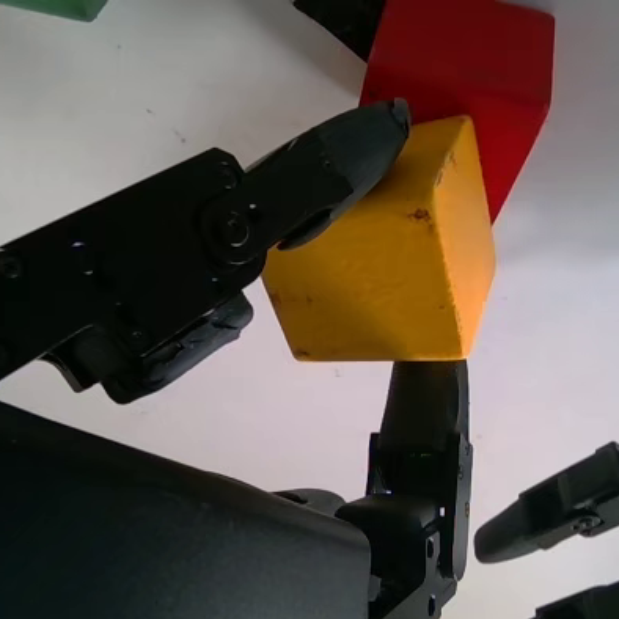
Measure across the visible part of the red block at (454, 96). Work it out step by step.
Physical size ≈ 4.7 cm
Edges: (368, 71), (542, 122)
Apparent size = √((542 − 368)² + (122 − 71)²) = 181 px
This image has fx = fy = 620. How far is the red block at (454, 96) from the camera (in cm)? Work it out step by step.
Depth = focal length × physical size ÷ apparent size = 620 × 4.7 ÷ 181 = 16.1 cm
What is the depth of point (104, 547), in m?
0.06
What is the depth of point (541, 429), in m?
0.38
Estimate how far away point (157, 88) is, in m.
0.23
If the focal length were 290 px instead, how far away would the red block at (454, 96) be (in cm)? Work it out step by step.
Depth = focal length × physical size ÷ apparent size = 290 × 4.7 ÷ 181 = 7.5 cm
